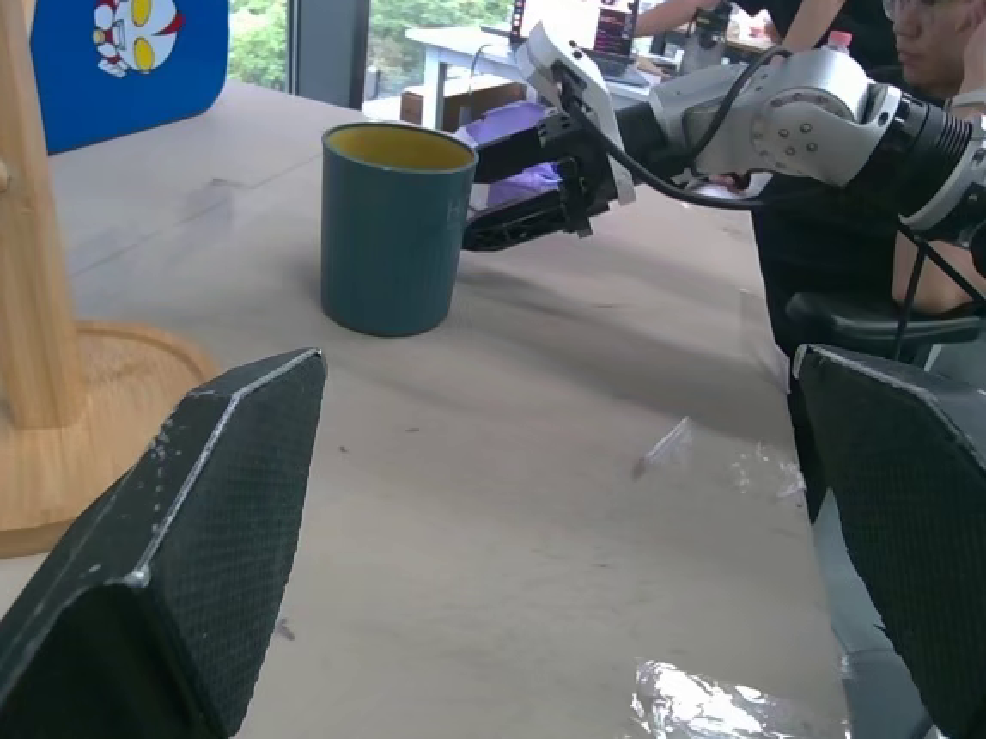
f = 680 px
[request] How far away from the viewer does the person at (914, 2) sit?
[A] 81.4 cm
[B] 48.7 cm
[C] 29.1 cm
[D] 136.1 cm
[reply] [A]
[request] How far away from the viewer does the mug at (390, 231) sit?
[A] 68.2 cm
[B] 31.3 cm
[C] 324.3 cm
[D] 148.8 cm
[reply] [B]
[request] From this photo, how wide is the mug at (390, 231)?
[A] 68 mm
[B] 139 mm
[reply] [A]
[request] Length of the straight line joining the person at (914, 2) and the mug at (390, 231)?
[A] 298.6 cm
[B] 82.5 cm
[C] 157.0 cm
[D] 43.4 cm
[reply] [B]
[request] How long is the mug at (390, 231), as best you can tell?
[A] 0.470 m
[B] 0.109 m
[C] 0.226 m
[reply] [B]
